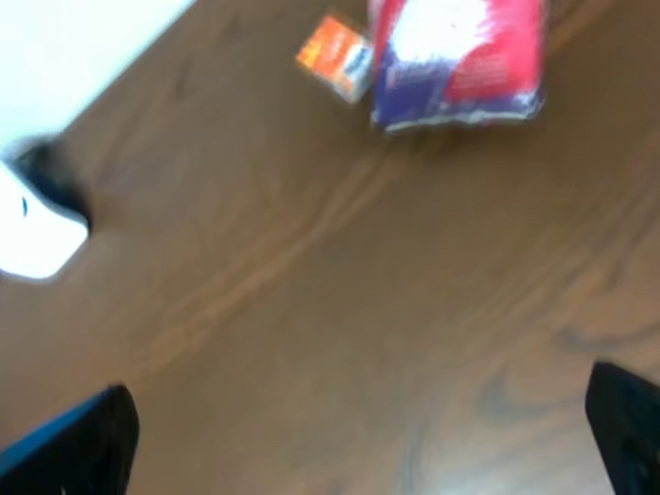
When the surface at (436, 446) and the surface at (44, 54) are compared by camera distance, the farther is the surface at (44, 54).
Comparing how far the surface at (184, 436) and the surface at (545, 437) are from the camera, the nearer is the surface at (545, 437).
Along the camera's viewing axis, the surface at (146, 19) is 53.3 cm out.
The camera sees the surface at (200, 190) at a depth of 48.8 cm.
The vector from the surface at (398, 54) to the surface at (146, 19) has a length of 34.8 cm.
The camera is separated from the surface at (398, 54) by 35.0 cm.
